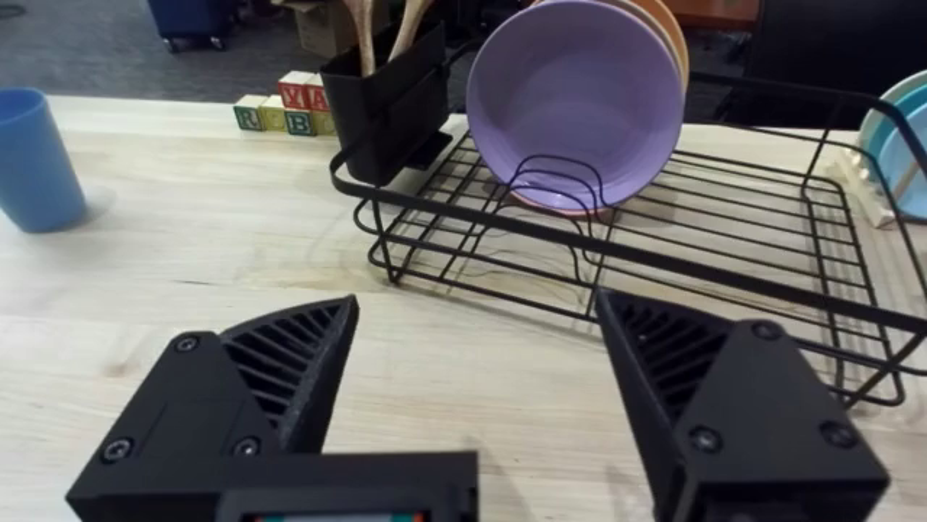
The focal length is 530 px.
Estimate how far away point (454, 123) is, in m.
0.629
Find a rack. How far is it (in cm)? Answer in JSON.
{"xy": [610, 247], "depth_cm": 30.7}
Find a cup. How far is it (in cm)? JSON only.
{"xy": [36, 160], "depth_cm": 42.3}
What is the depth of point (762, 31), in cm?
103.2
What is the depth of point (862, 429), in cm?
32.3
